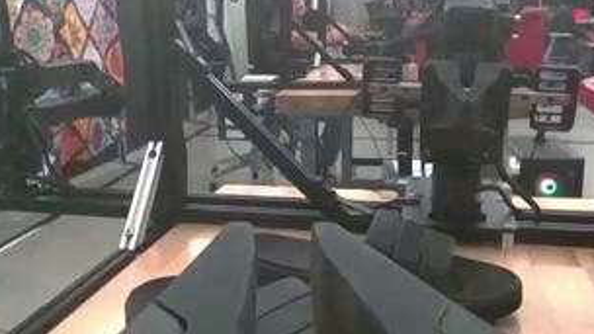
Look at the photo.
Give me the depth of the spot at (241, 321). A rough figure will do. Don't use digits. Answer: three inches
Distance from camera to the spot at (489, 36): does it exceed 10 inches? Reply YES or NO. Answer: YES
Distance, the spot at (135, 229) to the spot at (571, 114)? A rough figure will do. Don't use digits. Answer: nineteen inches
